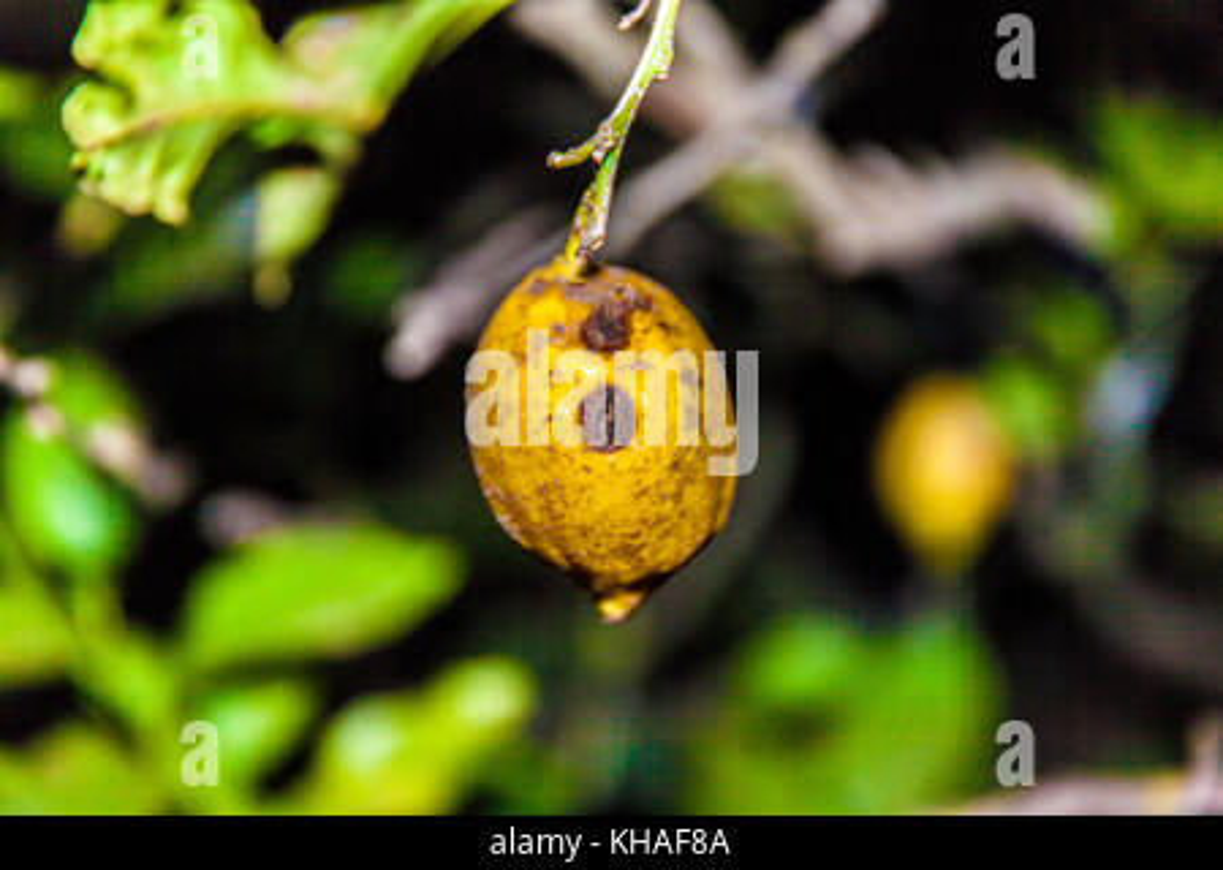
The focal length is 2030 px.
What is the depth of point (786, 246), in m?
0.740
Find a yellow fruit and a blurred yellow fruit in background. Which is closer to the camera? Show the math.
Yellow fruit: pixel (601, 430), depth ≈ 43.5 cm
Blurred yellow fruit in background: pixel (944, 471), depth ≈ 74.5 cm
Comparison: 43.5 < 74.5
Closer: yellow fruit
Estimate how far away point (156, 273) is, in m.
0.529
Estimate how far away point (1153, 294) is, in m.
0.670
